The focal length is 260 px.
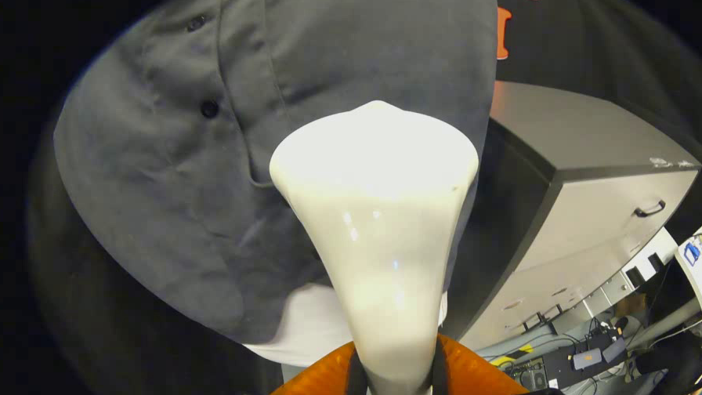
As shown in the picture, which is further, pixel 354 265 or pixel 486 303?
pixel 486 303

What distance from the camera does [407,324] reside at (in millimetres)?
100

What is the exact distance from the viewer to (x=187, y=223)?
205 mm

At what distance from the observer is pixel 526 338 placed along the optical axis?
813 mm

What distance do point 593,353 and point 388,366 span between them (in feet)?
4.060

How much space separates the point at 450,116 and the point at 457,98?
0.018 m

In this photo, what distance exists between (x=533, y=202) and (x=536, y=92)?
12.33 inches

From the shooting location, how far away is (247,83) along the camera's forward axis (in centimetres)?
15.6

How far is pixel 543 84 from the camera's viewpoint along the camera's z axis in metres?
0.829

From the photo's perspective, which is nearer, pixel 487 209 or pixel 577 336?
pixel 487 209

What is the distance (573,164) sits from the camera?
5.58 inches

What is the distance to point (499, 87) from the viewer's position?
1.053 feet

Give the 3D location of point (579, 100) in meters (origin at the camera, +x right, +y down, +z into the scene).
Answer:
(0.425, -0.257, 0.321)

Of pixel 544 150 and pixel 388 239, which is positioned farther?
pixel 544 150

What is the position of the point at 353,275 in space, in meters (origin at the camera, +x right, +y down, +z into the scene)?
(0.001, 0.040, 0.111)

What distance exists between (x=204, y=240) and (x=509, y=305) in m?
0.461

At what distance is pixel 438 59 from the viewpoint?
0.524ft

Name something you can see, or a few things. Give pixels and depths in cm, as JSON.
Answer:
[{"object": "grey cabinet", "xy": [595, 204], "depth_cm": 16.3}, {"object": "garment steamer", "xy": [380, 259], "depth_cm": 10.8}, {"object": "grey button-front shirt", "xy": [204, 142], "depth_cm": 17.1}]
